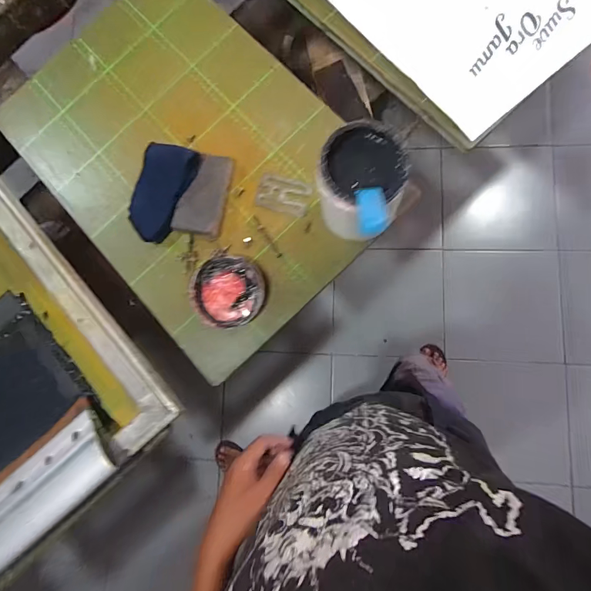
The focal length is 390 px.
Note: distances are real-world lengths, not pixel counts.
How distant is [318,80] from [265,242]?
3.160ft

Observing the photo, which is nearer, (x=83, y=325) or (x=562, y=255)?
(x=83, y=325)

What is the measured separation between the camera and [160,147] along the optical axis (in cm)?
56.9

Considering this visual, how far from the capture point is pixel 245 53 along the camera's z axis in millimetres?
610

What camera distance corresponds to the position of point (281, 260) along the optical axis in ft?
1.836

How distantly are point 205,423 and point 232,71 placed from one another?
116.4 centimetres

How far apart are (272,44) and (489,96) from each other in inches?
38.72

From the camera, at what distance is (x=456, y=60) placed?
0.565 metres

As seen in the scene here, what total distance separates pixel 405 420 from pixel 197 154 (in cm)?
46.1

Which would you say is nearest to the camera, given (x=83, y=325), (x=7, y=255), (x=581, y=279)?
(x=83, y=325)

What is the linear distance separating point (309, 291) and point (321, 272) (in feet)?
0.103

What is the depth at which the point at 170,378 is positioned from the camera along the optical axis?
1.320 metres

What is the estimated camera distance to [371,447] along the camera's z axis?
39.4 centimetres

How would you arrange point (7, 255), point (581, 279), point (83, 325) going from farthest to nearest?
1. point (581, 279)
2. point (7, 255)
3. point (83, 325)

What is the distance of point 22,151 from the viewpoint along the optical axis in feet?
2.070

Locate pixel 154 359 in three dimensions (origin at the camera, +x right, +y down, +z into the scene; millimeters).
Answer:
(-464, 212, 1283)

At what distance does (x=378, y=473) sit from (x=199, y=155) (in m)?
0.476

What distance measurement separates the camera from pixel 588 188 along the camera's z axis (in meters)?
1.314

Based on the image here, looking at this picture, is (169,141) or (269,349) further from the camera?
(269,349)

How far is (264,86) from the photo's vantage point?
0.602 metres

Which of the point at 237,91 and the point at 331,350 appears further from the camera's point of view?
the point at 331,350

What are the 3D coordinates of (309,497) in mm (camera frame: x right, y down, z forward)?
(13, 185, 355)

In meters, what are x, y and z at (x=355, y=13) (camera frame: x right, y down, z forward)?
(0.091, -0.426, 0.589)
